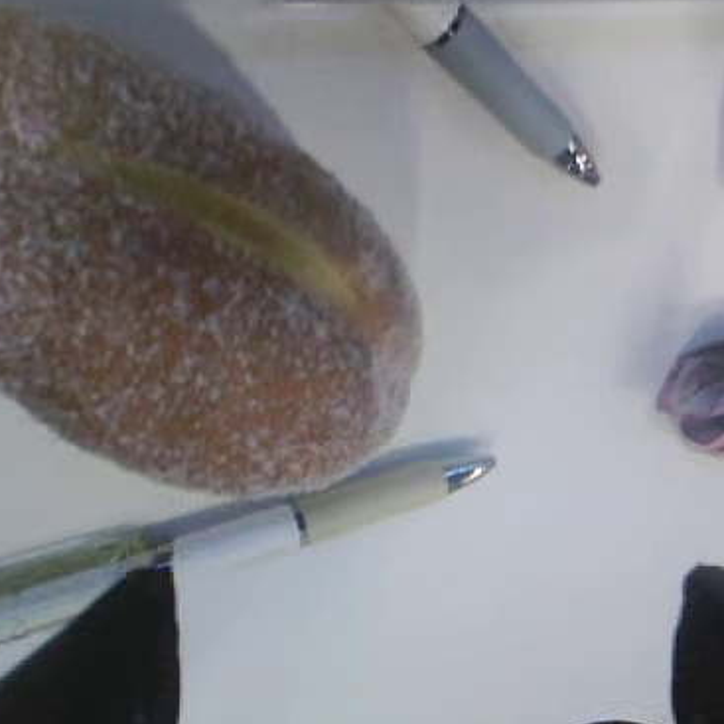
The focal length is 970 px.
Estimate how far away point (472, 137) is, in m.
0.215
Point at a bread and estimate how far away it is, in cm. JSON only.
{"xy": [154, 271], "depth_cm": 14.0}
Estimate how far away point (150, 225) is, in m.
0.141
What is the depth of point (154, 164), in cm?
13.9
